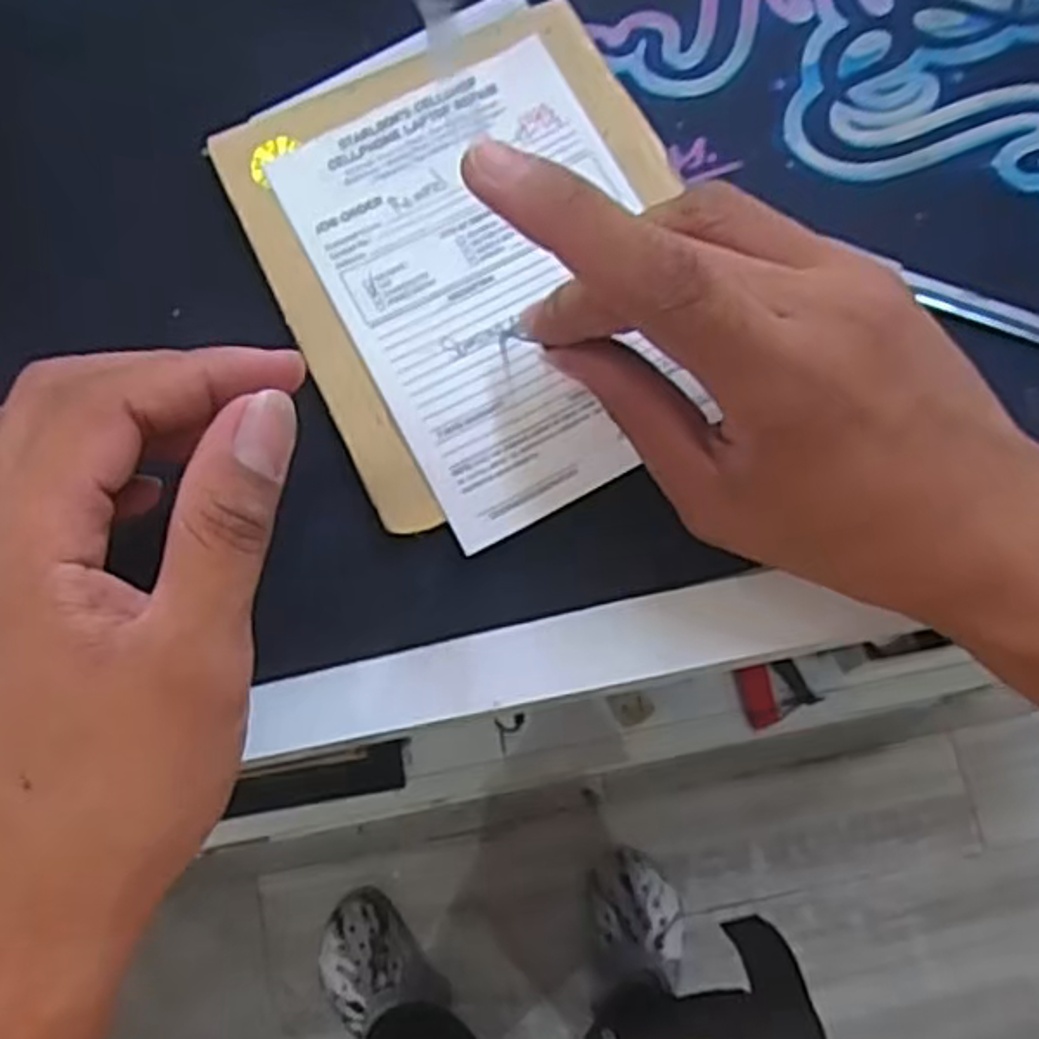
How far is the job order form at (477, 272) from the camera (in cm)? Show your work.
Edges: (427, 81), (631, 470)
Physical size ≈ 14.2 cm
Size in pixels = sqrt((631 - 427)^2 + (470 - 81)^2) = 439 px
Focal length ≈ 1030 px
Distance from the camera = focal length * physical size / size in pixels = 1030 * 14.2 / 439 = 33.3 cm
